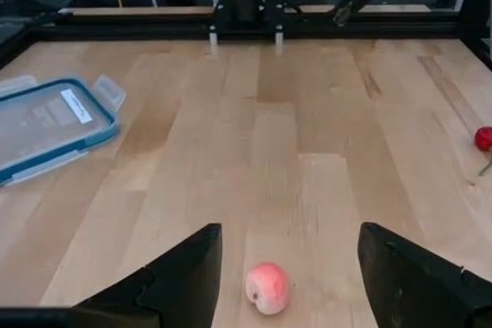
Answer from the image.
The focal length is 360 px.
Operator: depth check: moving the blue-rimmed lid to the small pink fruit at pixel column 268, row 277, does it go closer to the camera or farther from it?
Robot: Closer
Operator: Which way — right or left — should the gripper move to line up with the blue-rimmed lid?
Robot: Left
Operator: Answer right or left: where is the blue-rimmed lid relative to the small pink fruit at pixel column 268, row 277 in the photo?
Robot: Left
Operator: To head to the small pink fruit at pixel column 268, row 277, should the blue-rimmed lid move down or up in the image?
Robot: Down
